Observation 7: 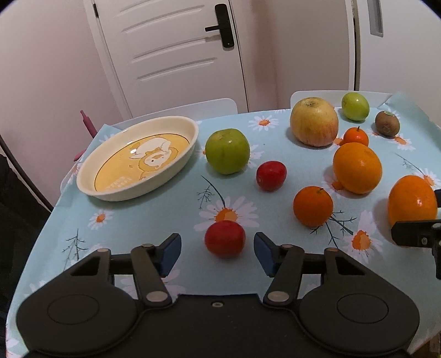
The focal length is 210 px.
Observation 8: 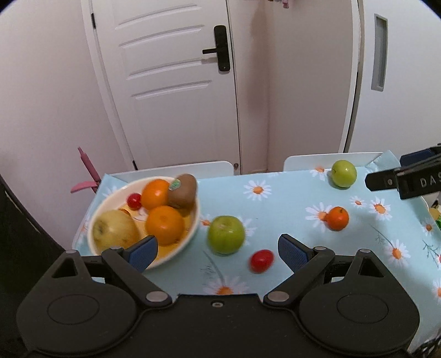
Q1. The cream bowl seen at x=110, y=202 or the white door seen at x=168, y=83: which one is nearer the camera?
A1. The cream bowl.

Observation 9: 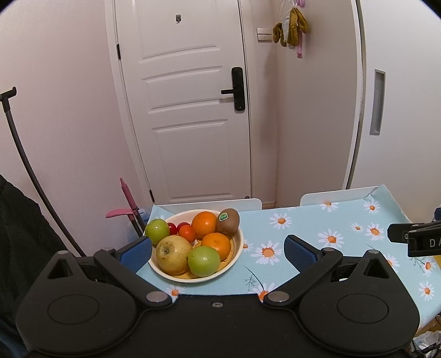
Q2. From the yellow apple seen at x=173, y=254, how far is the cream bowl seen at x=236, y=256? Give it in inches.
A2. 4.5 inches.

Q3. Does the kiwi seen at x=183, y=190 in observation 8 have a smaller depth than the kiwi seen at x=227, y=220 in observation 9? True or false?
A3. True.

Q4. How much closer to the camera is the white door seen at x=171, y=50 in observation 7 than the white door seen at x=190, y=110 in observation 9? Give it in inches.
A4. 9.9 inches.

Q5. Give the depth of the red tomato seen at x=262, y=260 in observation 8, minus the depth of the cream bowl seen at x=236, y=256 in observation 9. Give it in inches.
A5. -4.6 inches.

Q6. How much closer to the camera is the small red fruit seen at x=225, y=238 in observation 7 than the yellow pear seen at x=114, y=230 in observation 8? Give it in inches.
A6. 3.9 inches.

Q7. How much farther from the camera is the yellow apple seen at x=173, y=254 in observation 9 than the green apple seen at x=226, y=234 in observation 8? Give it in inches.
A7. 3.0 inches.

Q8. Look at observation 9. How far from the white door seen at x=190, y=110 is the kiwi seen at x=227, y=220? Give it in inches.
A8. 39.3 inches.

